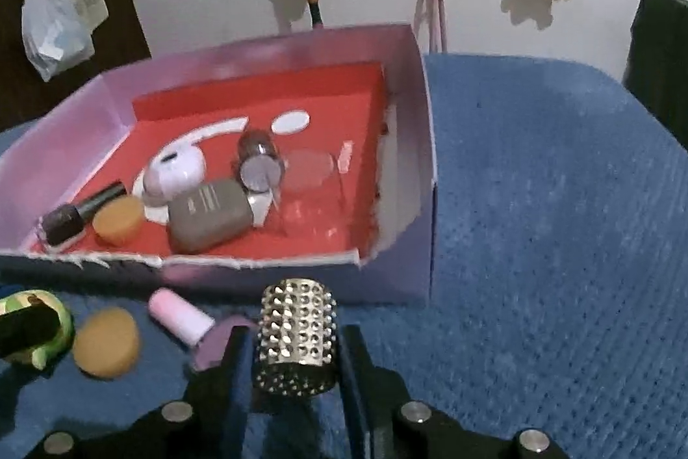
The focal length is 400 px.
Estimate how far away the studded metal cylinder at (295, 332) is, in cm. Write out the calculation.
Physical size ~ 3.6 cm
Endpoints: (295, 278), (295, 396)
Size in pixels = 396 - 278 = 118 px
Distance = focal length * physical size / size in pixels = 400 * 3.6 / 118 = 12.2 cm
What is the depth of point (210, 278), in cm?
17.8
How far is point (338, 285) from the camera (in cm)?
16.6
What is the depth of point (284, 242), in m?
0.22
